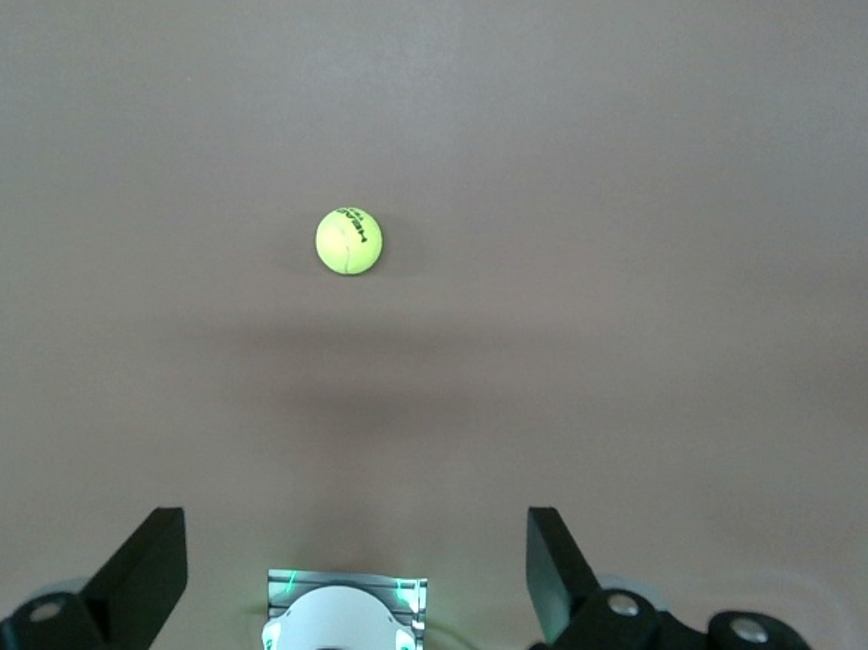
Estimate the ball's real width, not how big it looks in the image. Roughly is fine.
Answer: 6 cm
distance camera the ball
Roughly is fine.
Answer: 56 cm
